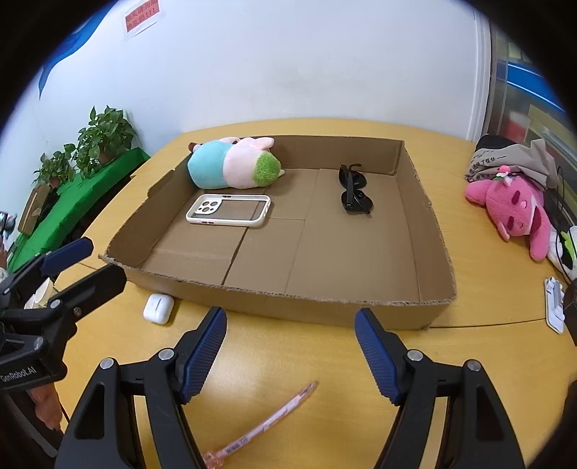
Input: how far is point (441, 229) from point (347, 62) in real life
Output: About 0.681 m
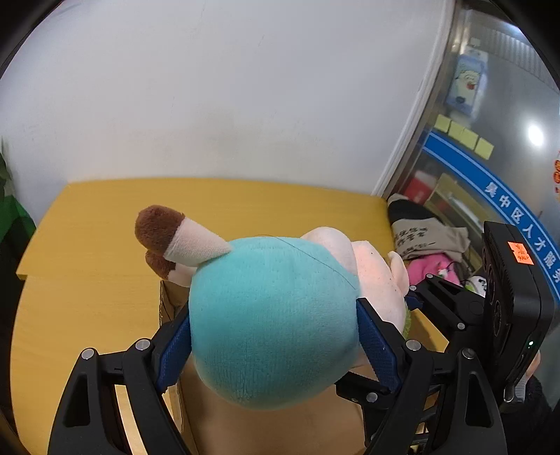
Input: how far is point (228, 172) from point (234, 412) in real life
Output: About 0.662 m
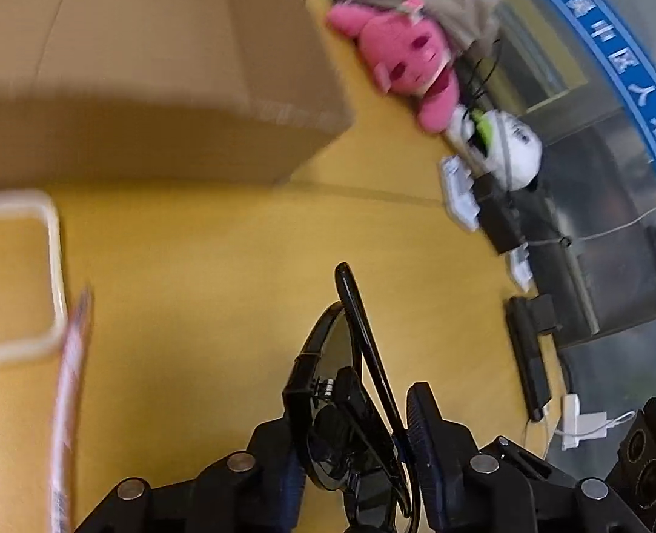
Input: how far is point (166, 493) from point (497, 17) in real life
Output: About 0.960 m
